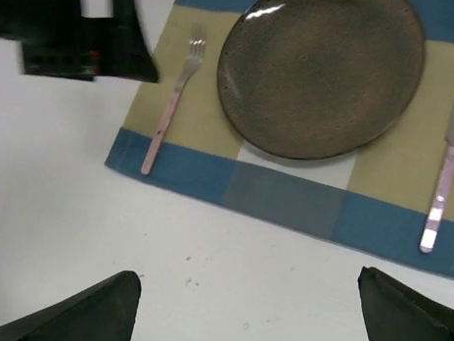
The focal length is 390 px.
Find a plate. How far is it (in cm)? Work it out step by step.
Location: (320, 70)
Endpoints: (217, 74), (421, 74)
Span in pixels = 421 − 217 = 204 px
Physical span ≈ 23.8 cm
Depth = focal length × physical span / span in pixels = 390 × 23.8 / 204 = 45.5 cm
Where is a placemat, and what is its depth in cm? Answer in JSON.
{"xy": [363, 200], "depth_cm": 41.8}
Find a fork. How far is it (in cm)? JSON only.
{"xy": [198, 30], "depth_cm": 52.7}
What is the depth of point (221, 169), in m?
0.47
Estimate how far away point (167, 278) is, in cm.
47.2
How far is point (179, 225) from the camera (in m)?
0.48
